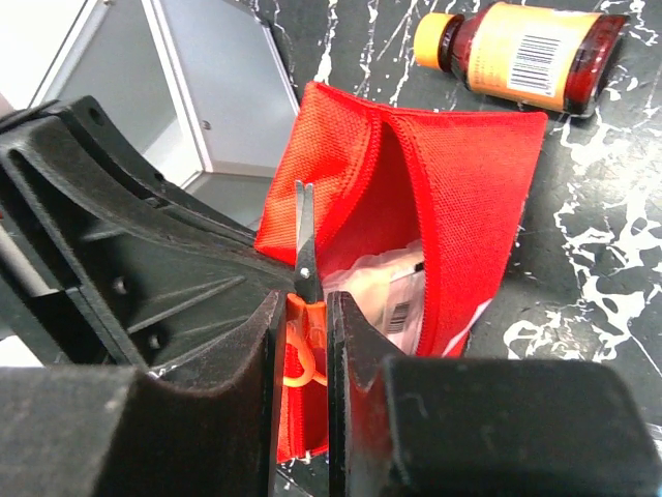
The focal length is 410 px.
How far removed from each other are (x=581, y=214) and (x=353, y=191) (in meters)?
0.143

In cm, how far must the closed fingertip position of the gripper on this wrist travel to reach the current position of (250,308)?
3.6

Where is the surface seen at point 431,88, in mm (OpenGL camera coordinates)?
(64, 105, -260)

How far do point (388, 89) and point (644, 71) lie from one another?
0.142 meters

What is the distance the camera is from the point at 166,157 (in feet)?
1.407

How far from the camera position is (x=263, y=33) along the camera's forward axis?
0.323 m

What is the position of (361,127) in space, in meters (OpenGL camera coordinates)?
(0.010, 0.043, -0.140)

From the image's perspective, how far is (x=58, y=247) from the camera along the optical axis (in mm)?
132

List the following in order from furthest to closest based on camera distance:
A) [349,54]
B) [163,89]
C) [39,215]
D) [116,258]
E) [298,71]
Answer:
[163,89] → [298,71] → [349,54] → [116,258] → [39,215]

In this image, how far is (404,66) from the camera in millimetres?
269

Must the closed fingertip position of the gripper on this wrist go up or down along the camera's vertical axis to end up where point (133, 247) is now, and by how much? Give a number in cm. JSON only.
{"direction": "up", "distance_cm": 1.8}

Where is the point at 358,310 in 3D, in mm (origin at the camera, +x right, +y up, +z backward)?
(8, -17, -119)

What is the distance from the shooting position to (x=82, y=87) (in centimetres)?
33.0

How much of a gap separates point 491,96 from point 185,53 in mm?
183

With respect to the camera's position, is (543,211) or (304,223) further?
(543,211)

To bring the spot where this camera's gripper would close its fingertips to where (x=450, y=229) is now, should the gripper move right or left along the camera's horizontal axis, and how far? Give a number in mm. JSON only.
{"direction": "right", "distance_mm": 50}

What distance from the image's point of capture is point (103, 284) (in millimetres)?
143

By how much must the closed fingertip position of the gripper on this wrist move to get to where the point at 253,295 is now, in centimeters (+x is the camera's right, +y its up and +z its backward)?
(-2.4, -0.1, -2.1)

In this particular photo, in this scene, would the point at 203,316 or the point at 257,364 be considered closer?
the point at 257,364

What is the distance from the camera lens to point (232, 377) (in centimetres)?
7.0

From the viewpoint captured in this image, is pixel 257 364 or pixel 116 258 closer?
pixel 257 364

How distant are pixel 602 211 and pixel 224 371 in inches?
8.53

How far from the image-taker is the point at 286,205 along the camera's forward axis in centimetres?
15.4

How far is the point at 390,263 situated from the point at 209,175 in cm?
11.0

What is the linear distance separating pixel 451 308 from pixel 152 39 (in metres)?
0.302

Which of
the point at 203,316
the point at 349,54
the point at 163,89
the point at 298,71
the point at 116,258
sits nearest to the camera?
the point at 116,258

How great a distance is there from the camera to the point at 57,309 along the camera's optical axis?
0.140m
